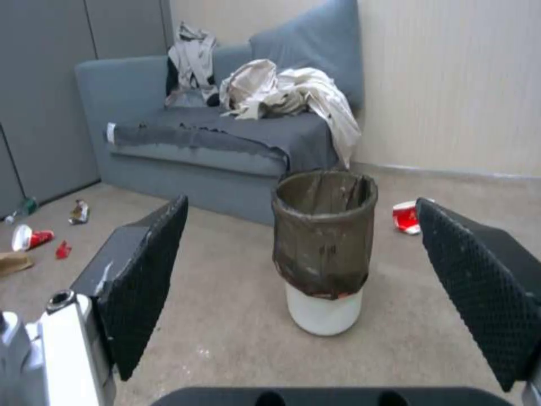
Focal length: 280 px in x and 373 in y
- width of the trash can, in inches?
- That'd be about 8.6 inches.
